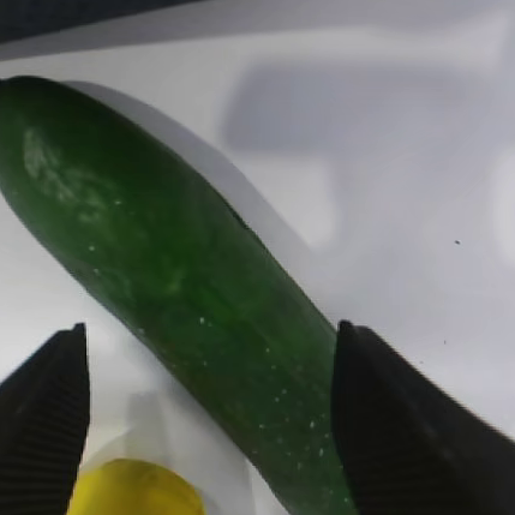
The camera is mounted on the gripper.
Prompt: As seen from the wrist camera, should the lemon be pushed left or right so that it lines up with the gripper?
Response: right

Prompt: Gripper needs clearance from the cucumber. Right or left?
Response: right

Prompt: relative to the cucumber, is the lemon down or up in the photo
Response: down

